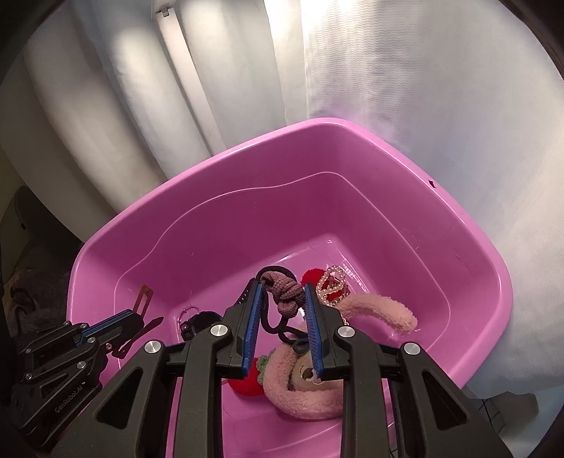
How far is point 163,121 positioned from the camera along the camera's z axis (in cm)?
27.8

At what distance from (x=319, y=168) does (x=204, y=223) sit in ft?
0.482

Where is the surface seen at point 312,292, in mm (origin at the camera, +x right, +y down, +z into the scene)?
(16, 27, 110)

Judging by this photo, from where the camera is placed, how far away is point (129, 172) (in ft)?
1.160

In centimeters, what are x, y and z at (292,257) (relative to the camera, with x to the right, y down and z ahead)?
(1.5, 2.7, 33.2)

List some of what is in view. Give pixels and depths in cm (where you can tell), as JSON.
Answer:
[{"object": "clip", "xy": [142, 299]}, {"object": "knotted mauve hair tie", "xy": [286, 294]}, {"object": "pink plush monkey", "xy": [303, 394], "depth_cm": 13.3}]

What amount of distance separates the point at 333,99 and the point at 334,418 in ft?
0.899

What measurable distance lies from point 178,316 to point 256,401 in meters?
0.184

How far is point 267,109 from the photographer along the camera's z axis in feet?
1.142

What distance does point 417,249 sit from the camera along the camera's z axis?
0.169 m

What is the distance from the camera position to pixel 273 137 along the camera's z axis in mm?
198

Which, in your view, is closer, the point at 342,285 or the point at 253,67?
the point at 342,285

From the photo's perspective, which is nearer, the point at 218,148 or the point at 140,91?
the point at 140,91

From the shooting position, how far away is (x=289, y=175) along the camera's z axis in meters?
0.238

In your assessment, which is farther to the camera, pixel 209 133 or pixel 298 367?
pixel 209 133

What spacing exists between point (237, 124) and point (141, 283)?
0.315 m

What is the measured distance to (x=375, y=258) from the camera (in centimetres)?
24.6

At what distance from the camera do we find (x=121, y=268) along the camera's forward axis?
0.216 metres
